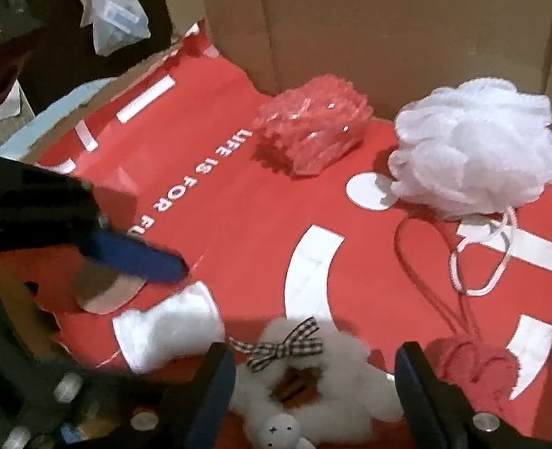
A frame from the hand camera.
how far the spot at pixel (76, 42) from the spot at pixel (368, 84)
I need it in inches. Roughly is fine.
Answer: About 49 in
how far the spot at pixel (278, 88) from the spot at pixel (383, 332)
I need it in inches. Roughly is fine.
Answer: About 9 in
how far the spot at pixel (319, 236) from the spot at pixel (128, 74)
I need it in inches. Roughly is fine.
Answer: About 8 in
